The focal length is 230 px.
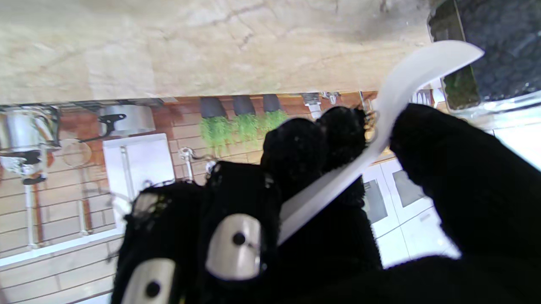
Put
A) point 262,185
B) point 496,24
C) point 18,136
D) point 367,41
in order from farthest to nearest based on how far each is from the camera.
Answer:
point 18,136
point 367,41
point 496,24
point 262,185

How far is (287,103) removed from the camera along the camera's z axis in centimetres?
65.5

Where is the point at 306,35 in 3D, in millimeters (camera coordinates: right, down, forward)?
(38, -123, 245)

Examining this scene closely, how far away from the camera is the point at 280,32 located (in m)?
0.230

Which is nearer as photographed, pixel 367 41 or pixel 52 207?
pixel 367 41

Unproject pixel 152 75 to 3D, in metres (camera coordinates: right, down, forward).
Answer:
(-0.134, -0.087, 0.262)

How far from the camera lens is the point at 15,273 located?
355 mm

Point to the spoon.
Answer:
(406, 84)

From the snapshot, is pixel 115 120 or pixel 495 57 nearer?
pixel 495 57

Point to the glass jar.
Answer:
(500, 50)

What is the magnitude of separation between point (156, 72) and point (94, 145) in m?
0.281

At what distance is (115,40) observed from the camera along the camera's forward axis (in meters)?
0.193

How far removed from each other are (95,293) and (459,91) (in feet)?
1.953

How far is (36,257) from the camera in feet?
1.206

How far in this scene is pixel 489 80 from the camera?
0.200 m

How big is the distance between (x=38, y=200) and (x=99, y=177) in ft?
0.301

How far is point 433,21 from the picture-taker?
9.44 inches

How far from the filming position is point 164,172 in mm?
475

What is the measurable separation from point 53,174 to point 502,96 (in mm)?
617
